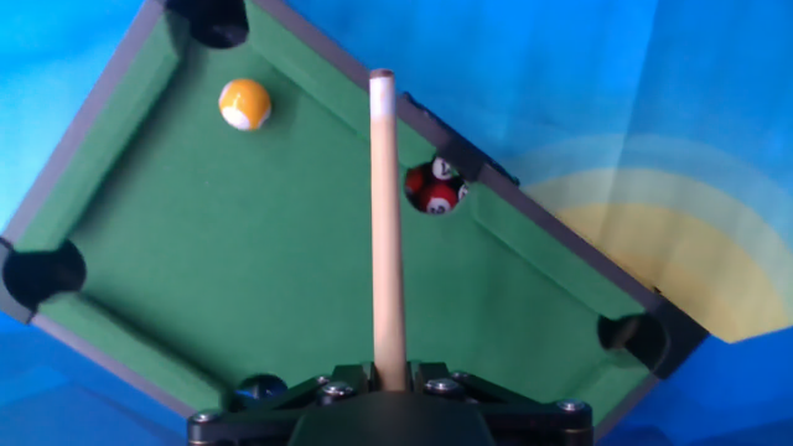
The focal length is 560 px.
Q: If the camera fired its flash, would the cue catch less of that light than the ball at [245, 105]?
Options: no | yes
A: no
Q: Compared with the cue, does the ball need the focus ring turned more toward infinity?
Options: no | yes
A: yes
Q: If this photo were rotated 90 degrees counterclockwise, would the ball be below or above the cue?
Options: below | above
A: below
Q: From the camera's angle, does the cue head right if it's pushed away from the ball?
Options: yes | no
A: yes
